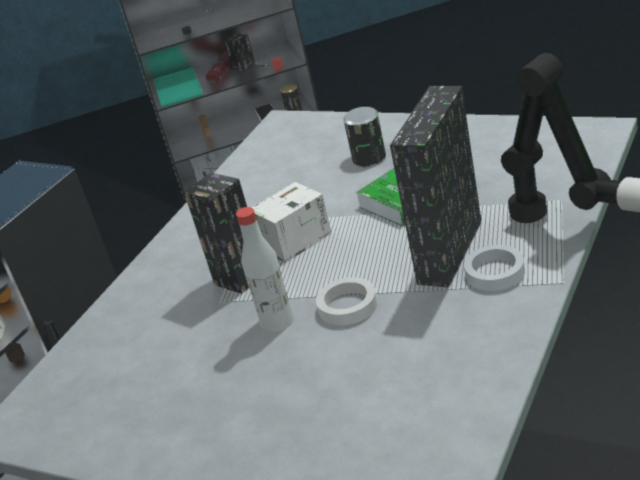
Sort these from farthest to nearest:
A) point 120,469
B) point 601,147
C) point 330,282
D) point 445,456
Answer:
point 601,147 → point 330,282 → point 120,469 → point 445,456

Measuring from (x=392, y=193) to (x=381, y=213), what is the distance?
0.045 metres

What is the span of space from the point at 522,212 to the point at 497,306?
9.53 inches

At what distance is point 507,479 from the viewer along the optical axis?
2.588 m

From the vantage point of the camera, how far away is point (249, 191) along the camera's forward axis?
7.229 ft

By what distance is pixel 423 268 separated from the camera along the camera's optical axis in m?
1.770

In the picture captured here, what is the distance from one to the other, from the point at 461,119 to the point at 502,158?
0.121 metres

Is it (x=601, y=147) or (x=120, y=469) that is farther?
(x=601, y=147)

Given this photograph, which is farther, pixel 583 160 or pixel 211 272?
pixel 211 272

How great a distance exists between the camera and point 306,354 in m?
1.706

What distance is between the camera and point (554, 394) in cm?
280.1

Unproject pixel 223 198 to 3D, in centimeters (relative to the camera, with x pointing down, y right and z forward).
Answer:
(-7.3, -16.9, 179.5)

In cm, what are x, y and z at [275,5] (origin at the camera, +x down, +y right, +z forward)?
(-87.2, -16.5, 380.1)

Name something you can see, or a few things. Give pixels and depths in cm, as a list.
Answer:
- box (437, 184): 168.5 cm

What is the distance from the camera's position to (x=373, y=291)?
1.770m

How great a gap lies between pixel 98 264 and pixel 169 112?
4.243 feet

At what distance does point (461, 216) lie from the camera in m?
1.809

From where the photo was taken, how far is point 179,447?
158.3 centimetres
